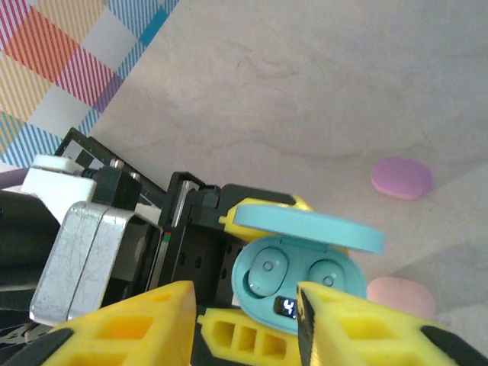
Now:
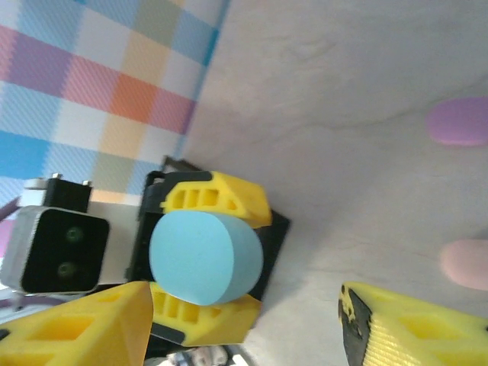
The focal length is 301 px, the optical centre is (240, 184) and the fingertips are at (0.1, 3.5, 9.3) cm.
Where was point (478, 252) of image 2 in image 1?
[397, 290]
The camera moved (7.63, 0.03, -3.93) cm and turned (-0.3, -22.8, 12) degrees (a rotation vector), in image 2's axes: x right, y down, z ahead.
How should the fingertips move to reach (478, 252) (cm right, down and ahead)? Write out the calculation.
Match in image 1: (397, 290)
Lens distortion: small
Without the rotation = (397, 290) rotated by (0.3, 22.8, -12) degrees = (633, 266)
Disparity in x = 633 - 478 = 155 px
Pixels from centre = 633 - 240 = 393 px
Depth = (focal length * move right - pixels from centre * move ahead) / disparity = (301 * 7.63 - 393 * (-3.93)) / 155 = (2296.63 - (-1544.49)) / 155 = 3841.12 / 155 = 24.8 cm
Right of the camera ≈ 19.9 cm
Down from the camera ≈ 5.7 cm
Offset = (right, down, depth) - fingertips = (19.9, 5.7, 24.8) - (0.1, 3.5, 9.3) = (19.8, 2.2, 15.5) cm
If I closed now, would that point be between the fingertips? no
